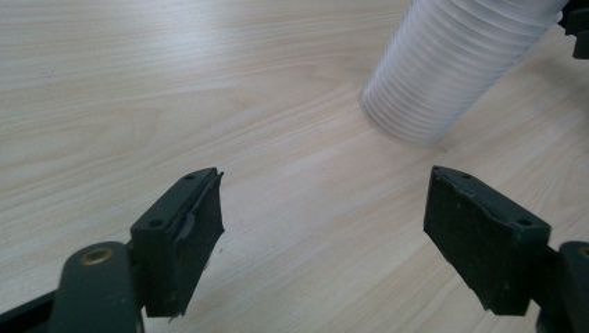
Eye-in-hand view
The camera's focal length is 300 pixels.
Q1. What's the depth of pixel (63, 68) in this frame? Give it in millimeters. Tell me briefly.
A1. In camera coordinates, pixel (63, 68) has a depth of 176 mm.

Q2. What's the depth of pixel (209, 154) in this frame? Give it in millimeters. Tell me briefly.
A2. In camera coordinates, pixel (209, 154) has a depth of 170 mm.

Q3. What's the depth of pixel (157, 75) in this frame? Give it in millimeters. Tell me briefly.
A3. In camera coordinates, pixel (157, 75) has a depth of 191 mm.

Q4. What's the depth of pixel (452, 18) in this frame? Give it in millimeters. Tell me briefly.
A4. In camera coordinates, pixel (452, 18) has a depth of 149 mm.

Q5. What's the depth of pixel (21, 208) in this frame? Give it in millimeters. Tell me briefly.
A5. In camera coordinates, pixel (21, 208) has a depth of 131 mm.

